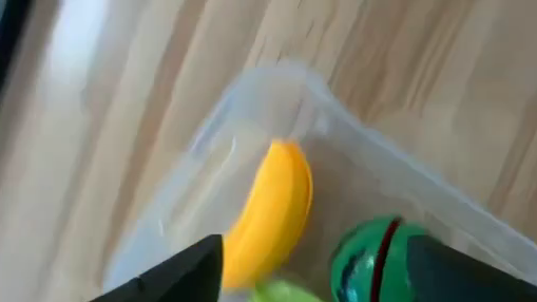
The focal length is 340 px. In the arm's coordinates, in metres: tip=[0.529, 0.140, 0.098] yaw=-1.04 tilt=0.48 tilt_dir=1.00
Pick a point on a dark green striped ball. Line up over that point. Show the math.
Dark green striped ball: pixel (380, 284)
Spot straight below the gripper: (341, 240)
Offset right in the picture ≈ 0.019 m
Offset up in the picture ≈ -0.018 m
Picture right, in the arm's axes = (cos(yaw), sin(yaw)) = (cos(-1.04), sin(-1.04)) = (0.506, -0.862)
Picture up, in the arm's axes = (-sin(yaw), cos(yaw)) = (0.862, 0.506)
Move = offset right * picture right + offset up * picture up = 0.019 * (0.506, -0.862) + (-0.018) * (0.862, 0.506) = (-0.006, -0.025) m
Goal = tip + move = (0.529, 0.140) + (-0.006, -0.025) = (0.523, 0.115) m
Distance to move = sqrt((-0.006)^2 + (-0.025)^2) = 0.026 m
Lined up already (within 0.02 m)? 0.026 >= 0.02, so no
